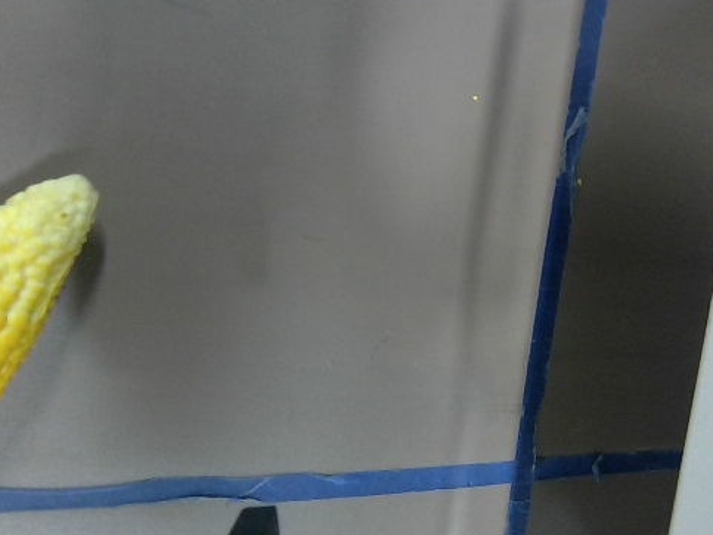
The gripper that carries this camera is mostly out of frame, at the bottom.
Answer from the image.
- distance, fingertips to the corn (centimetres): 14.0
